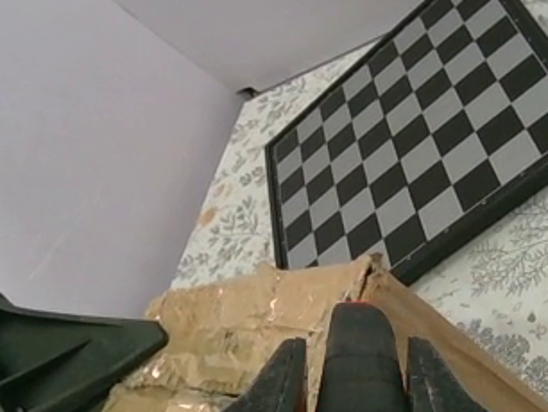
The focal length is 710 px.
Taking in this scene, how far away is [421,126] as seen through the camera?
614 millimetres

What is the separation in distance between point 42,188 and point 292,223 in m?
0.32

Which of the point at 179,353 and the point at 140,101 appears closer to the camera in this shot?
the point at 179,353

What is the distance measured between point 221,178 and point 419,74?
1.147 feet

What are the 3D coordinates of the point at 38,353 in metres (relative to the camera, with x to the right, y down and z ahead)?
(-0.113, 0.072, 0.353)

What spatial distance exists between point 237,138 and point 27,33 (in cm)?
27.3

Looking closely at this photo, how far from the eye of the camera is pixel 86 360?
34.8cm

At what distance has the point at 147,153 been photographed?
0.95 metres

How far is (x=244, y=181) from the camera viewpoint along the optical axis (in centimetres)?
87.5

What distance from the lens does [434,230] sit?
1.741 ft

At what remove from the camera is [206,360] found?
0.30 metres

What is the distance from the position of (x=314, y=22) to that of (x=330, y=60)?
2.39 inches

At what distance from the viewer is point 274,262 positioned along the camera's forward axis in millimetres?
682

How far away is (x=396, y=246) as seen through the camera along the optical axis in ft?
1.82

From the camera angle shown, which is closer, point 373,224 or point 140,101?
point 373,224

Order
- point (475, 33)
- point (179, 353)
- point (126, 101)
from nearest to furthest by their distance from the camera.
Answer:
point (179, 353) → point (475, 33) → point (126, 101)

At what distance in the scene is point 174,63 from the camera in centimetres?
100.0

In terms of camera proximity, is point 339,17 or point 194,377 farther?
point 339,17

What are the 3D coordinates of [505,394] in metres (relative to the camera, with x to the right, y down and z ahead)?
(0.088, 0.072, 0.256)

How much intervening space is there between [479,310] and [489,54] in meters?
0.23

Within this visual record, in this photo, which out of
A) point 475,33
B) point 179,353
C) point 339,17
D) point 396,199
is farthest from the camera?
point 339,17

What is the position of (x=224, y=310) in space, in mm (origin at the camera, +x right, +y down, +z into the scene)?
(-21, 46, 311)

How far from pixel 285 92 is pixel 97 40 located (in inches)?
9.52
